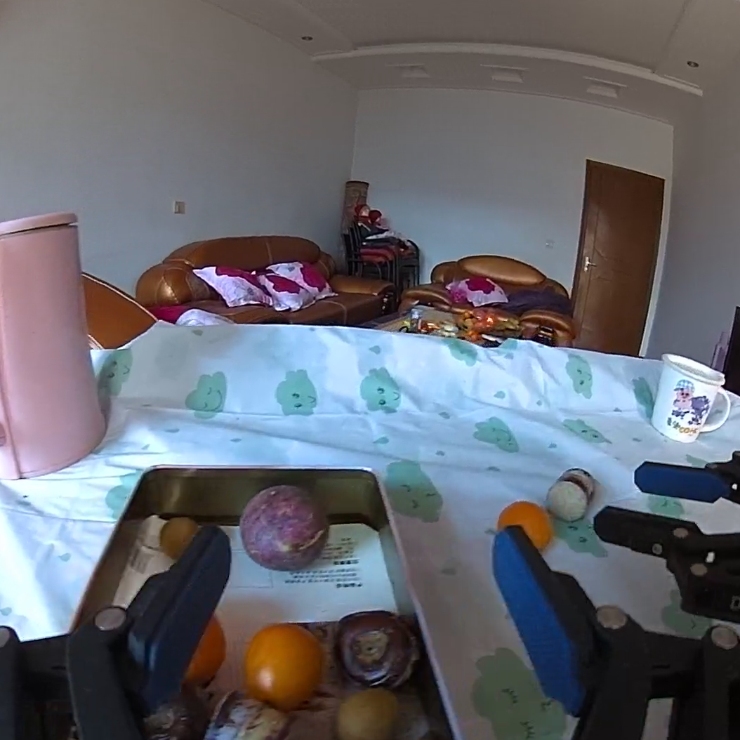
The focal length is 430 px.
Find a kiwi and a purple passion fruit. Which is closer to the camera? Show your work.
Kiwi: at (366, 718), depth ≈ 13.8 cm
Purple passion fruit: at (283, 527), depth ≈ 21.7 cm
Comparison: 13.8 < 21.7
Answer: kiwi
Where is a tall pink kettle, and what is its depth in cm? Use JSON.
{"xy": [20, 345], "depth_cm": 25.6}
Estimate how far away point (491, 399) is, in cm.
49.7
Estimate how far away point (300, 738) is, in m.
0.14
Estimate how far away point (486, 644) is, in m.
0.20
